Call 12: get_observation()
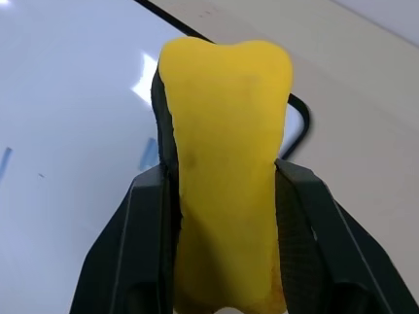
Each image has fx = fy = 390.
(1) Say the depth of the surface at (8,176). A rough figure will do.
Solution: About 229 millimetres
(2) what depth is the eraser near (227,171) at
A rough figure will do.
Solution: About 91 millimetres
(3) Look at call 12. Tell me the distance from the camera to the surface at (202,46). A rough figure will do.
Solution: About 102 millimetres
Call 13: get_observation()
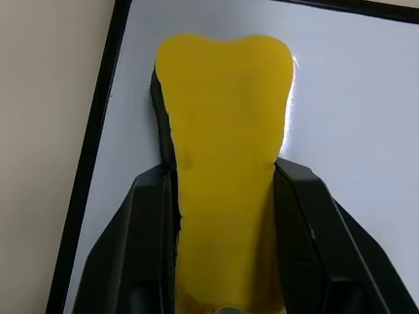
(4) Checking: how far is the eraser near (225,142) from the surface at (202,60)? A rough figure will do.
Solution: About 22 millimetres
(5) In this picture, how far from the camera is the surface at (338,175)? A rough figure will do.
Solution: About 111 millimetres
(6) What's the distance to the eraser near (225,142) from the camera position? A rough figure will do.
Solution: About 95 millimetres
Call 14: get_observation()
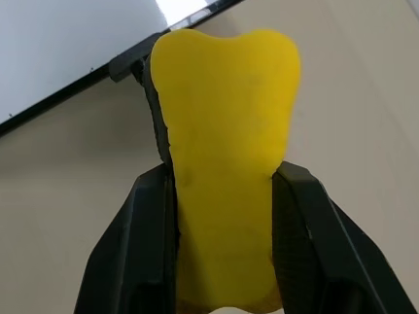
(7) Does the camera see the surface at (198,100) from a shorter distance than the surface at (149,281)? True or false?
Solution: False
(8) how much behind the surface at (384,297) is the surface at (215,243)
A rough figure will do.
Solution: About 24 millimetres
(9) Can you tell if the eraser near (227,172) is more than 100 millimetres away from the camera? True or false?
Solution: False
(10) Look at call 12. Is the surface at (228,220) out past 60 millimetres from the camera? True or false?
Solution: True
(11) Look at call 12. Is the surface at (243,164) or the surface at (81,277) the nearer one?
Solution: The surface at (81,277)
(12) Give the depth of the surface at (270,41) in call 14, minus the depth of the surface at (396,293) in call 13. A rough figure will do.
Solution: 26 millimetres
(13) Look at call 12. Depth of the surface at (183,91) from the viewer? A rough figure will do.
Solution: About 96 millimetres
